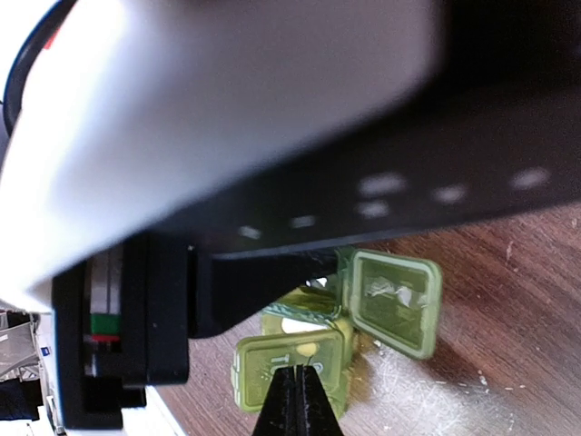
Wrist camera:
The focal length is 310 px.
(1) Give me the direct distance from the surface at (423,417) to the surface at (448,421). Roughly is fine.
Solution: 12 millimeters.
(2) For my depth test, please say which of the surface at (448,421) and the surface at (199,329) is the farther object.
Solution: The surface at (448,421).
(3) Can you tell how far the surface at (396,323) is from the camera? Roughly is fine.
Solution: 96 millimeters.
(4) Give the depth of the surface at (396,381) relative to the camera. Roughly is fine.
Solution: 115 millimeters.
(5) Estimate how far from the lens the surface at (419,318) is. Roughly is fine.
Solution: 89 millimeters.
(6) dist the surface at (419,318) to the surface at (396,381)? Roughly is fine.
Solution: 47 millimeters.
